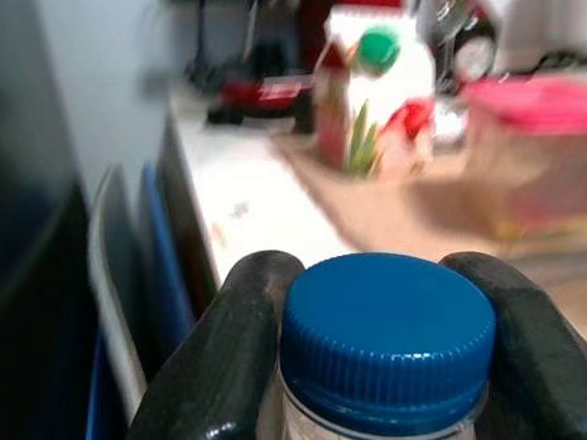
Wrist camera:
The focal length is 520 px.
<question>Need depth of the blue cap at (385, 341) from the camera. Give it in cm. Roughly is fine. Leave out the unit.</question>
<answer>6</answer>
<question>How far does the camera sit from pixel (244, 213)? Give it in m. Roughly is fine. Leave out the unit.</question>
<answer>0.32</answer>
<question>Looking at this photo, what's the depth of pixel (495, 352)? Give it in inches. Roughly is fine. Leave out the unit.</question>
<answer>3</answer>
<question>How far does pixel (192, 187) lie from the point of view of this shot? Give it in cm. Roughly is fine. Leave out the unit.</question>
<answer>37</answer>
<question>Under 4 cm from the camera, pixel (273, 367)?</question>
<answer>no</answer>
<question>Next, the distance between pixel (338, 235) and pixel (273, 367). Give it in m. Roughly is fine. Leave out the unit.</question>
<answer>0.21</answer>
